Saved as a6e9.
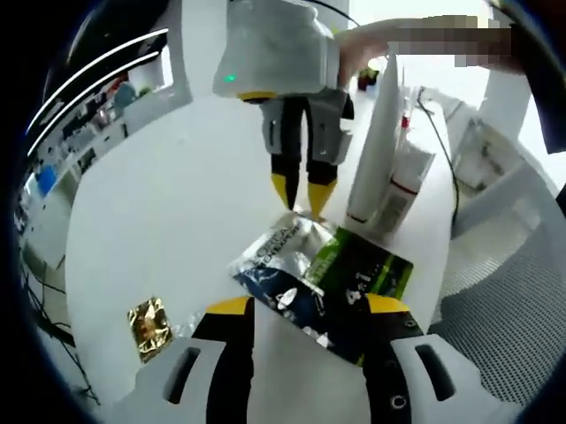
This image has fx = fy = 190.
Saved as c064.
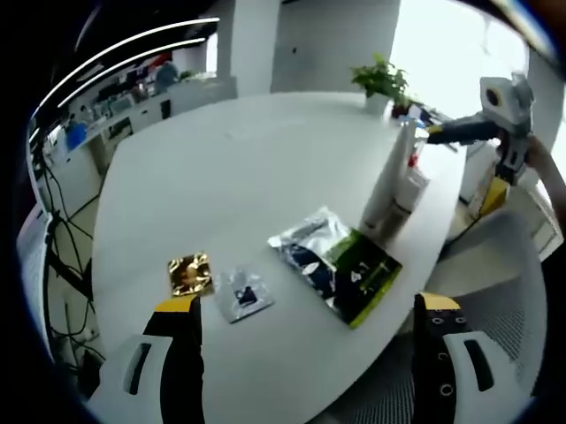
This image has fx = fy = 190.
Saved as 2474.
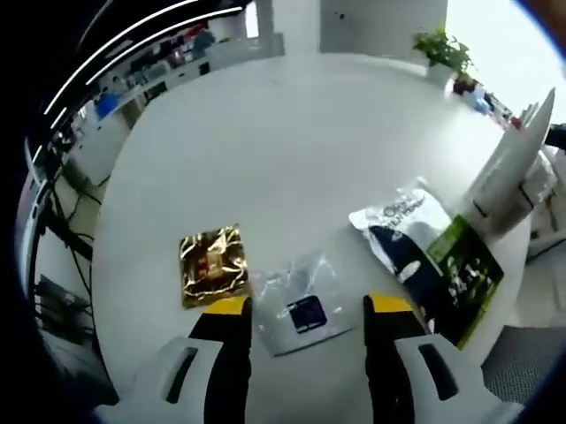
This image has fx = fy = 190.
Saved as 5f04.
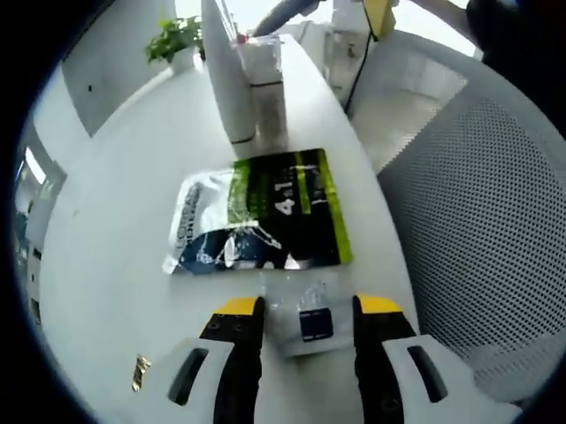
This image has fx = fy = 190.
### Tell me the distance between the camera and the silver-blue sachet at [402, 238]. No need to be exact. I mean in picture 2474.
Roughly 14 cm

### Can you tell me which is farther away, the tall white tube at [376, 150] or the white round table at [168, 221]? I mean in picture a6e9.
The white round table

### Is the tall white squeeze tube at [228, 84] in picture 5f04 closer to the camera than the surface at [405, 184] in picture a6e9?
Yes

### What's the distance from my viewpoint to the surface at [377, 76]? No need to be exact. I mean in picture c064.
Roughly 76 cm

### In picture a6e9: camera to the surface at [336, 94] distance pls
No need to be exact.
Roughly 12 cm

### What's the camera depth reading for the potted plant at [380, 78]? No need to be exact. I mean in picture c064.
Roughly 75 cm

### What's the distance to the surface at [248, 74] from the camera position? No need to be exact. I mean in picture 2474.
Roughly 46 cm

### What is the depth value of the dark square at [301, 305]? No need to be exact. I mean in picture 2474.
Roughly 12 cm

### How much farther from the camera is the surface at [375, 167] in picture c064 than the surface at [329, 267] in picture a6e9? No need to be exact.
25 cm

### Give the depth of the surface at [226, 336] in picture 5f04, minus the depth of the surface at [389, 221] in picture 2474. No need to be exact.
-9 cm

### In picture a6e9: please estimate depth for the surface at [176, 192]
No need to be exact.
Roughly 26 cm

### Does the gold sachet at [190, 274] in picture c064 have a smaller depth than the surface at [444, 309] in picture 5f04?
No

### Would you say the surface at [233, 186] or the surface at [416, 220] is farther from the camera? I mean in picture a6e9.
The surface at [233, 186]

